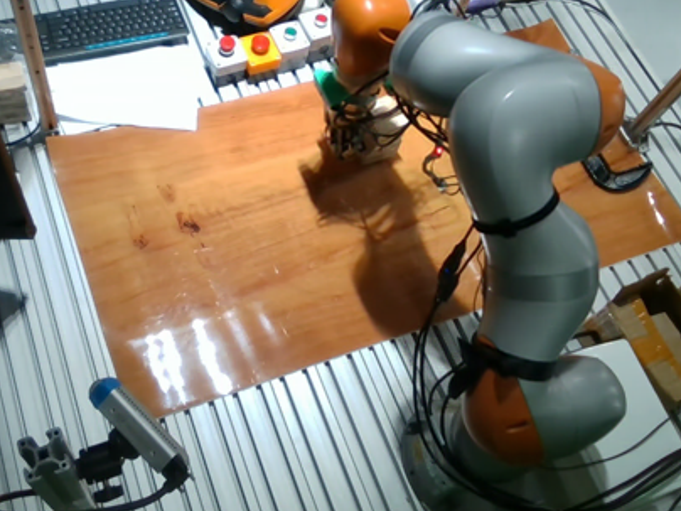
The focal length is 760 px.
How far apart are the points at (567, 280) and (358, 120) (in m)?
0.594
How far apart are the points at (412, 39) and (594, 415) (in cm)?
54.9
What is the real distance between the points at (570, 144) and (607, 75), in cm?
10.3
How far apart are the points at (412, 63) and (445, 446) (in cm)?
57.7
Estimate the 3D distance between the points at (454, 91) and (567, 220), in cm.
23.1
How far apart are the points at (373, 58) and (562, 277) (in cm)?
48.0
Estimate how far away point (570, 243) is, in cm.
90.5
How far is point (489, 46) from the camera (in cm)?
99.2
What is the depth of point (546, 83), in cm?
86.5
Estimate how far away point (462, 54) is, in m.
0.999
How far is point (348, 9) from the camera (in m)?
1.175
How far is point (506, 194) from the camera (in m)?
0.883
